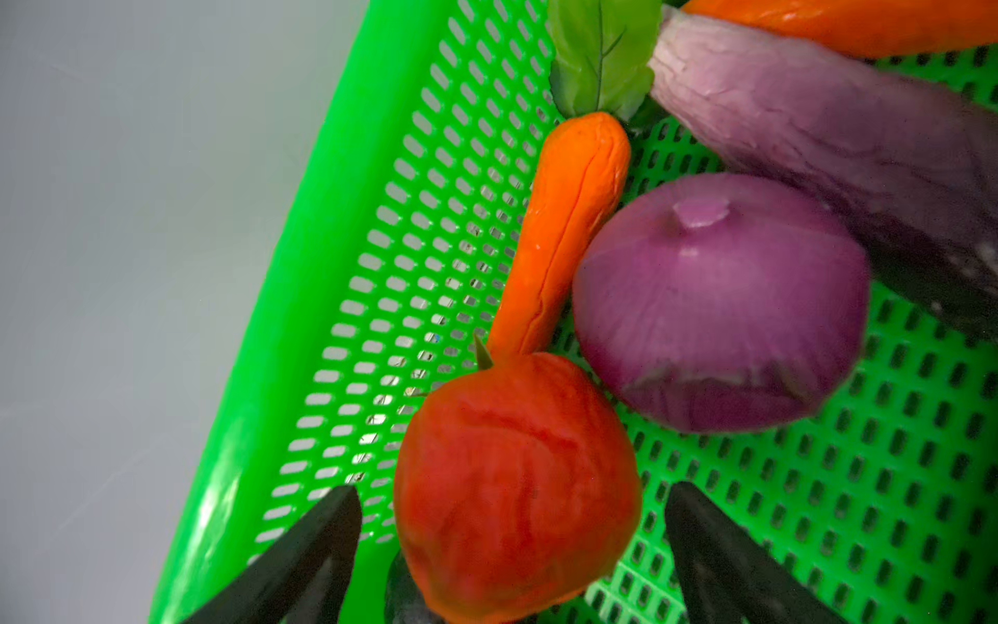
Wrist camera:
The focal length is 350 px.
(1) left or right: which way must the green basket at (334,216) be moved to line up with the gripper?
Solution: right
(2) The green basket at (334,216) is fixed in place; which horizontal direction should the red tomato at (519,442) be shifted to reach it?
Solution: left
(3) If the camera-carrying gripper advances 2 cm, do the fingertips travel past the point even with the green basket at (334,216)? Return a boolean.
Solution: false
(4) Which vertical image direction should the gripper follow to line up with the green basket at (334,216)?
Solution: up
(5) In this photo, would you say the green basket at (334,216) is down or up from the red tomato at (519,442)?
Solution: up
